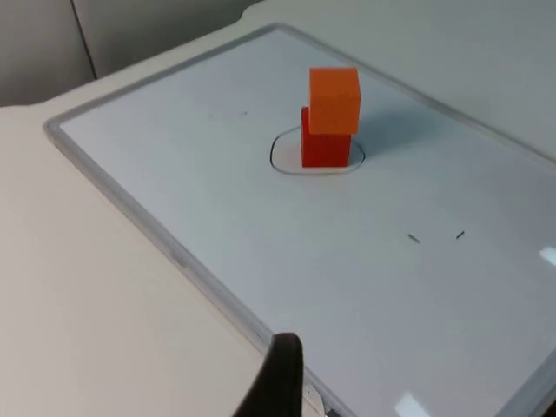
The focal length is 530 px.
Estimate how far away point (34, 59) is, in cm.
73.5
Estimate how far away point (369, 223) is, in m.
0.53
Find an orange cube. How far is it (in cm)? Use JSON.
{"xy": [334, 91], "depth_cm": 51.8}
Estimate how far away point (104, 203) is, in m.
0.57
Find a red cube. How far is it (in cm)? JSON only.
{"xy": [323, 151], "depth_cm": 57.1}
